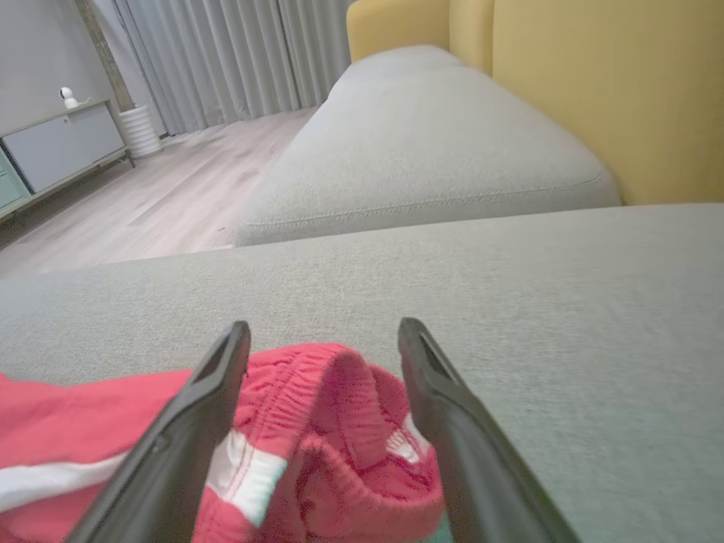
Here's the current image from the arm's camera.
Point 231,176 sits 80.6 in from the camera.
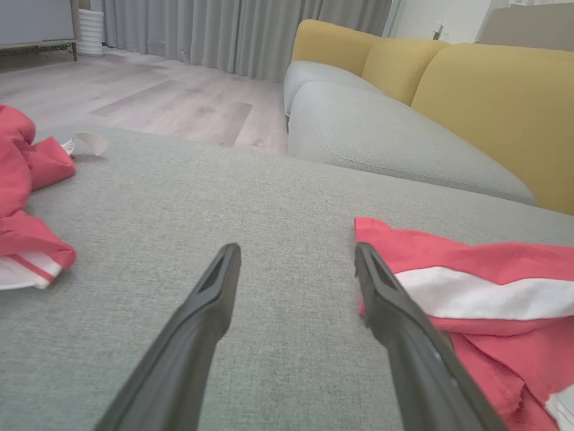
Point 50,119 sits 51.3 in from the camera.
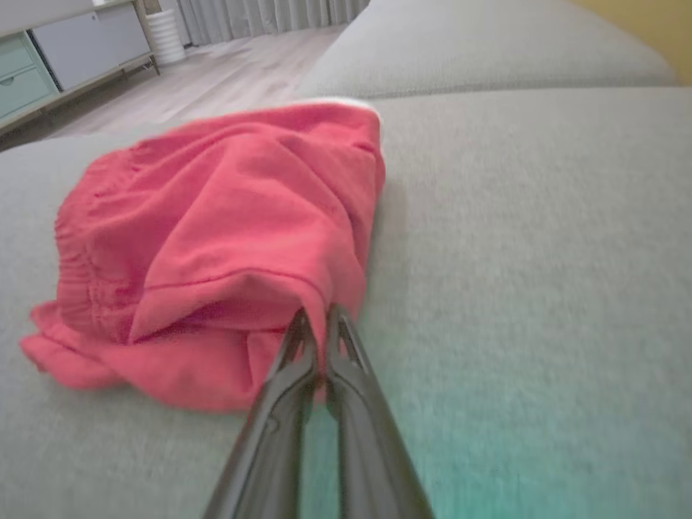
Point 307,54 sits 97.6 in from the camera.
